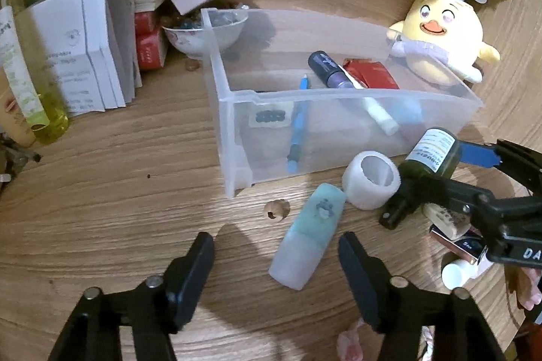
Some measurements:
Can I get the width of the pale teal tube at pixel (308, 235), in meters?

0.024 meters.

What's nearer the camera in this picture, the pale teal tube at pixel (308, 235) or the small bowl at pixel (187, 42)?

The pale teal tube.

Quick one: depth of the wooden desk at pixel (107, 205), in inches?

5.2 inches.

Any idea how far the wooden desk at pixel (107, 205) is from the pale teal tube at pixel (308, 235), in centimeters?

13.9 centimeters.

